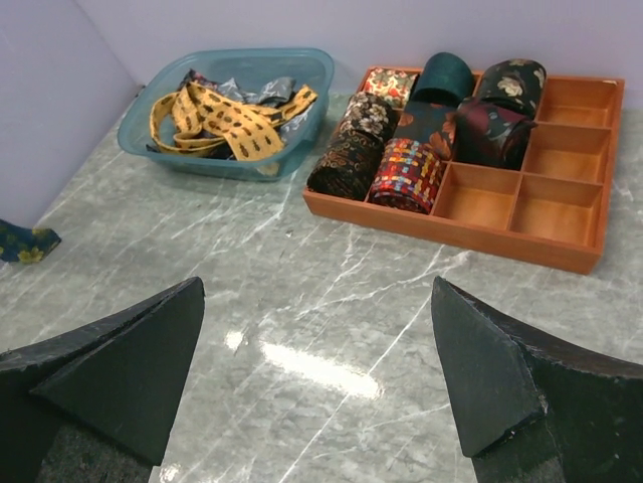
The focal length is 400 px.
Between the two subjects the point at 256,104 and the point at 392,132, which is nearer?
the point at 392,132

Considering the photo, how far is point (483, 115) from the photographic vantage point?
45.0 cm

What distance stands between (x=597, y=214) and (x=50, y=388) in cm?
49.2

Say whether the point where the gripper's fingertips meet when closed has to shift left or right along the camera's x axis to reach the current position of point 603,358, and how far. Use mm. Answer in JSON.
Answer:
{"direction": "right", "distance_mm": 60}

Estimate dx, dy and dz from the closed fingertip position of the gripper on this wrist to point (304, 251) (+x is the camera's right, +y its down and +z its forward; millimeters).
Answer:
(-27, -3, 389)

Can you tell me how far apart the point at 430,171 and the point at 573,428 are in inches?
16.81

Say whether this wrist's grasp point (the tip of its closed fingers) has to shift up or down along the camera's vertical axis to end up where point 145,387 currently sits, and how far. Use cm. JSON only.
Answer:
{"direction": "down", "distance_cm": 2.1}

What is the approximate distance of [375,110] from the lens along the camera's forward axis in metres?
0.530

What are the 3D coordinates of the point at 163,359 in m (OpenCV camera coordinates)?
(-0.049, 0.035, 0.115)

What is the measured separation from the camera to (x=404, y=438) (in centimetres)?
39.2

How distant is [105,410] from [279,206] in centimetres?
51.1

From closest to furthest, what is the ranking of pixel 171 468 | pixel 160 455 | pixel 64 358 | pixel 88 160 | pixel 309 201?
pixel 64 358, pixel 160 455, pixel 171 468, pixel 309 201, pixel 88 160

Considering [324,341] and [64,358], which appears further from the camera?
[324,341]

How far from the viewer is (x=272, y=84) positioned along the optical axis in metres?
0.672

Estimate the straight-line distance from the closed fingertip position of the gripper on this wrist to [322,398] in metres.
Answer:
0.323

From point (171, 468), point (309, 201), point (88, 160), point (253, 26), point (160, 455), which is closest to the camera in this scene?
point (160, 455)

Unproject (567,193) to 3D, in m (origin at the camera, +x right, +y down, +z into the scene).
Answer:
(0.277, -0.053, 0.457)

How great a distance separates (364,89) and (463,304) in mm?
521

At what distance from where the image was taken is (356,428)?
409 millimetres

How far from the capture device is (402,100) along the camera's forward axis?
0.558m

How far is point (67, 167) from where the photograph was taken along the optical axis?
80.1 cm

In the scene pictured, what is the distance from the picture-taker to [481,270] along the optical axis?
461mm

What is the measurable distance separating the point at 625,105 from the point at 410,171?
0.327 meters

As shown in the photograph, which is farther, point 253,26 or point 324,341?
point 253,26

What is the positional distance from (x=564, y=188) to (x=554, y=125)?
8.9 centimetres

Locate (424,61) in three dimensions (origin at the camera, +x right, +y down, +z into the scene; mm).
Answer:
(142, -265, 587)

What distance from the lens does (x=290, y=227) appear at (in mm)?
563
